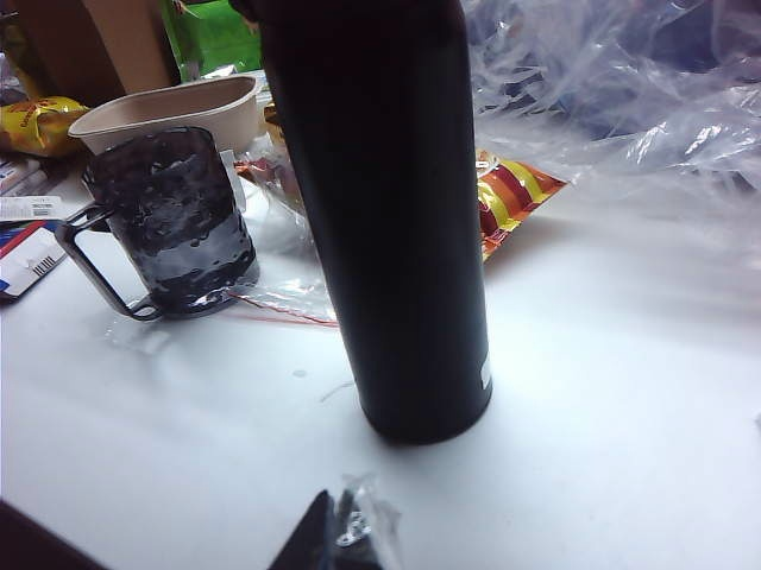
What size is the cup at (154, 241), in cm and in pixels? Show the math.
Actual span ≈ 11.2 cm
Edges: (120, 145), (182, 317)
Apparent span = √((182 - 120)² + (317 - 145)²) = 183 px
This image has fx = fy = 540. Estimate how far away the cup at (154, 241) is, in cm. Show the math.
Depth = focal length · actual span / apparent span = 540 · 11.2 / 183 = 33.0 cm
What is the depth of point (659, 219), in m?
0.346
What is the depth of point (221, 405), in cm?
28.2
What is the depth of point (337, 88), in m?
0.148
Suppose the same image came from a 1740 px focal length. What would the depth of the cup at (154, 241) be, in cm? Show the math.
Depth = focal length · actual span / apparent span = 1740 · 11.2 / 183 = 106.5 cm
